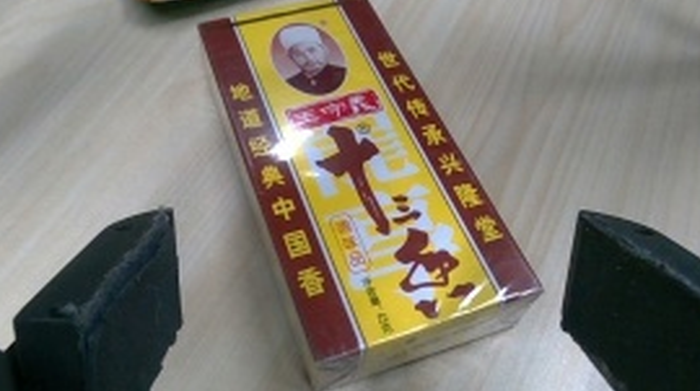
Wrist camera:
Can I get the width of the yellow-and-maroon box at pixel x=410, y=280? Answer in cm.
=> 5.8
